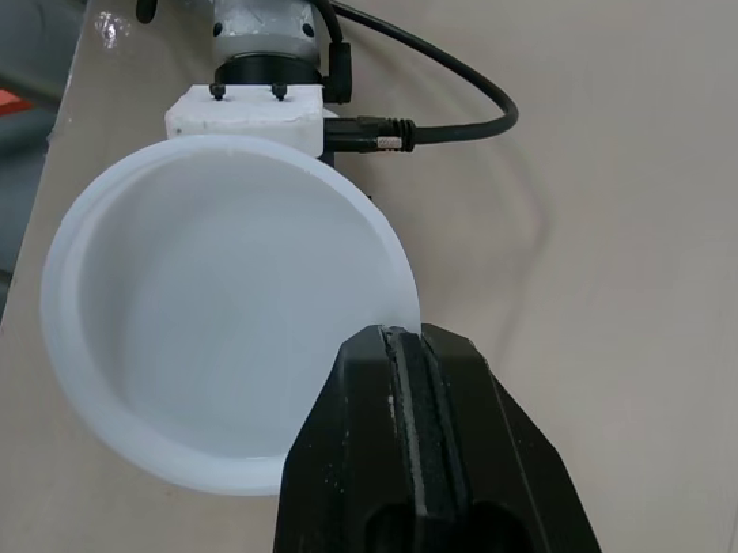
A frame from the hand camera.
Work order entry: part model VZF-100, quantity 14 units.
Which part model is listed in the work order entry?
The part model listed is VZF-100.
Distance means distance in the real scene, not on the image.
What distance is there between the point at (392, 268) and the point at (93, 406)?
0.060 meters
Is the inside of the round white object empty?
Yes, it looks empty.
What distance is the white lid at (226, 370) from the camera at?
0.106 meters
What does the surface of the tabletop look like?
It is mostly plain and smooth, with a soft sheen and faint shadows.
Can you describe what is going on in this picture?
A round white dish-like object is held by a white mount attached to a silver and black robotic part, above a beige surface. Dark gripper jaws reach in from the bottom and meet at the dish's rim. Black cables run from the equipment at the top.
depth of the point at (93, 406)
0.095 meters
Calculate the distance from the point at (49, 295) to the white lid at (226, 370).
0.035 meters
